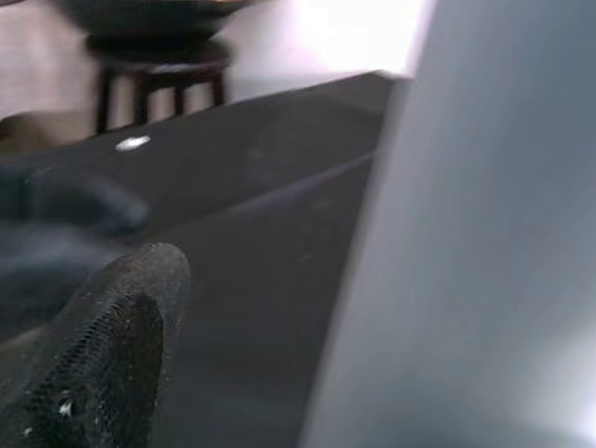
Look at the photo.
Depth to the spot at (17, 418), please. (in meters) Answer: approx. 0.060 m
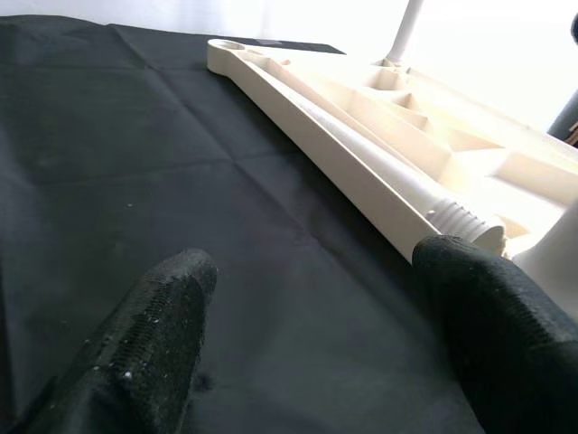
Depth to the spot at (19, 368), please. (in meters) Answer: approx. 0.163 m
